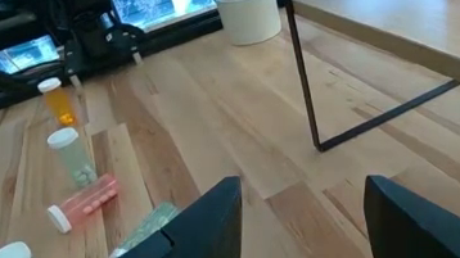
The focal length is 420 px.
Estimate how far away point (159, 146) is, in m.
0.46
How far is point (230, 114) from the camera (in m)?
0.49
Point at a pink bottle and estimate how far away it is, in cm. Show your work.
Location: (66, 215)
Edges: (53, 223), (117, 185)
Apparent span = √((117 − 53)² + (223 − 185)²) = 74 px
Real span ≈ 6.4 cm
Depth = focal length × real span ÷ apparent span = 420 × 6.4 ÷ 74 = 36.3 cm
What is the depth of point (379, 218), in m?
0.09
